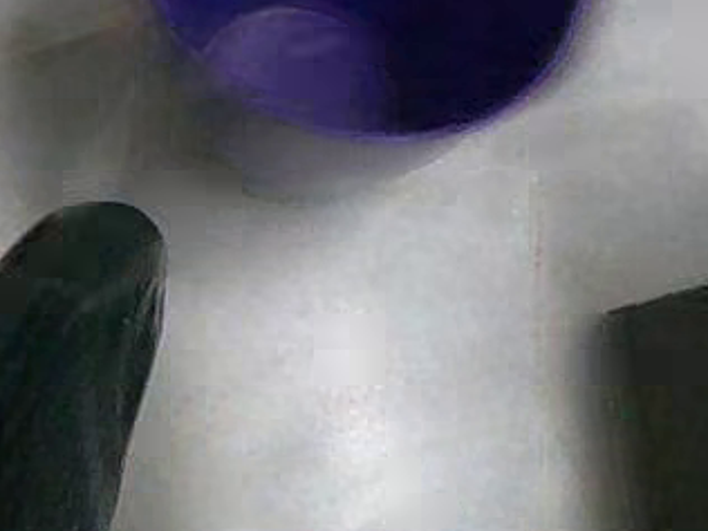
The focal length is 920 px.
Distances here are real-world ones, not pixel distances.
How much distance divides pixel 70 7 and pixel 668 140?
564 millimetres

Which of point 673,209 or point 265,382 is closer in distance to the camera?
point 265,382

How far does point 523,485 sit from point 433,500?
80mm

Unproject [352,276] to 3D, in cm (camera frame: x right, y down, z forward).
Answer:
(-0.1, 0.9, 77.0)

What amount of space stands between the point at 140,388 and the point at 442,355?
685 mm

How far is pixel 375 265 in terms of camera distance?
2.550ft

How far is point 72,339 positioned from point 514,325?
0.736 m

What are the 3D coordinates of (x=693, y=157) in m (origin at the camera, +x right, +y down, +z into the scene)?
(0.328, -0.104, 0.861)

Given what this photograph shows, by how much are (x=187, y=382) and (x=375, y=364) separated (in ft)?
0.499

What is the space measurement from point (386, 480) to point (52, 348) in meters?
0.690

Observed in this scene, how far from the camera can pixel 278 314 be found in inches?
29.58

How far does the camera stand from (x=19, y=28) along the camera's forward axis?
77.2 centimetres

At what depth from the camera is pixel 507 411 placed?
77.6cm

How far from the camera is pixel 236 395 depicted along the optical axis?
72.9cm

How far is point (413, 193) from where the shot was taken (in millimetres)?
798

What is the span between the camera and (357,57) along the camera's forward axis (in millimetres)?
790

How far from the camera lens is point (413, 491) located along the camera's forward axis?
74.5 centimetres

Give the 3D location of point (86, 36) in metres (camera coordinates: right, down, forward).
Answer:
(-0.232, -0.198, 0.784)

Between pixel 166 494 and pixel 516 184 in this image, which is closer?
pixel 166 494

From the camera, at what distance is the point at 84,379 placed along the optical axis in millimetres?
77
